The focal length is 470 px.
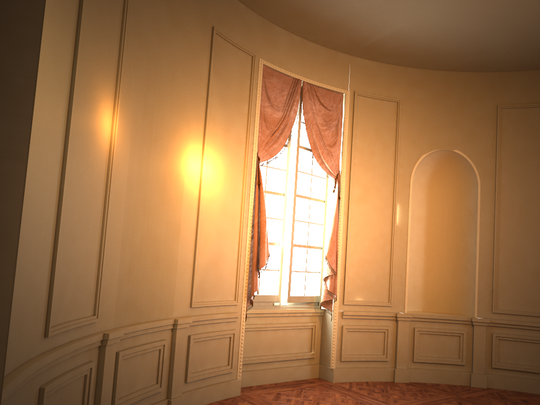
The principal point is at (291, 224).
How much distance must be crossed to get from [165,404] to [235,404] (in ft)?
2.70

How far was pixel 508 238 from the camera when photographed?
622 centimetres

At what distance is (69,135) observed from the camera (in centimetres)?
262

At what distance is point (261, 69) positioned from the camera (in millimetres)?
5371

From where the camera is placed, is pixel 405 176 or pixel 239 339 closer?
pixel 239 339

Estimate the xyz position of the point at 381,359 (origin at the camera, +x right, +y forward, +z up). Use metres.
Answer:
(1.17, 6.08, -1.76)

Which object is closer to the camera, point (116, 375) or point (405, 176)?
point (116, 375)

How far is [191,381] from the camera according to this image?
4485 mm

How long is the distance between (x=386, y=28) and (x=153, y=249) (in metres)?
3.72

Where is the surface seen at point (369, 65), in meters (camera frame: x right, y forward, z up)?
(1.06, 6.34, 2.15)

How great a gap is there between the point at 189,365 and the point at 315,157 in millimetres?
2930

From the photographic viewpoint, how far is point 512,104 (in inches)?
251

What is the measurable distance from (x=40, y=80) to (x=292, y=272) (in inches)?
157

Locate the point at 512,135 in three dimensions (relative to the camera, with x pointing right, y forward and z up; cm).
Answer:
(300, 634, 120)

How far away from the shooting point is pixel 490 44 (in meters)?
5.70

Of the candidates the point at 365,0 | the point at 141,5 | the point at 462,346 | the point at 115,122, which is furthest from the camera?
the point at 462,346

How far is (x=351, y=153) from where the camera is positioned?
6147 millimetres

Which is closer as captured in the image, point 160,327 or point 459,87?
point 160,327

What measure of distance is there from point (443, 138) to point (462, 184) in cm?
74

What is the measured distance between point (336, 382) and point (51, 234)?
14.0 feet

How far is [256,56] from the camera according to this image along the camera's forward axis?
5323mm

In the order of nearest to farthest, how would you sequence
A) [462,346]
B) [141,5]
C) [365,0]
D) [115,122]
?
1. [115,122]
2. [141,5]
3. [365,0]
4. [462,346]

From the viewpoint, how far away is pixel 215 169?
4795 millimetres
